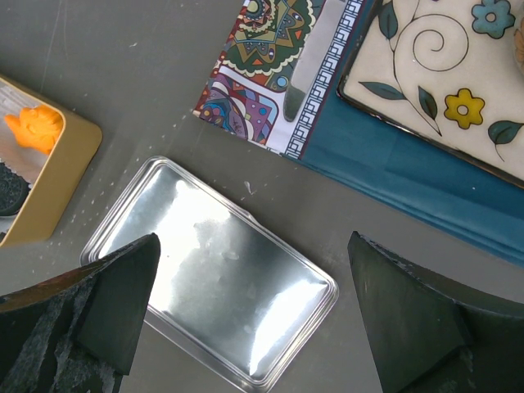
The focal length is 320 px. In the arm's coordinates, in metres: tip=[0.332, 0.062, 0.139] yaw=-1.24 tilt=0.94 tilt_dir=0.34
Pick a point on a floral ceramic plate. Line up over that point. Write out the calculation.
Floral ceramic plate: at (434, 70)
Going straight down, the gripper lands at: (258, 232)
Error right in the picture ≈ 0.143 m
Error up in the picture ≈ 0.133 m
Picture right, in the arm's axes = (cos(yaw), sin(yaw)) = (cos(-1.24), sin(-1.24)) = (0.325, -0.946)
Picture up, in the arm's axes = (-sin(yaw), cos(yaw)) = (0.946, 0.325)
Move = error right × picture right + error up × picture up = 0.143 × (0.325, -0.946) + 0.133 × (0.946, 0.325) = (0.172, -0.092) m
Target = tip + move = (0.332, 0.062) + (0.172, -0.092) = (0.504, -0.030) m
Length of the move = √(0.172² + (-0.092)²) = 0.195 m
Already lined up (within 0.02 m)? 0.195 ≥ 0.02, so no
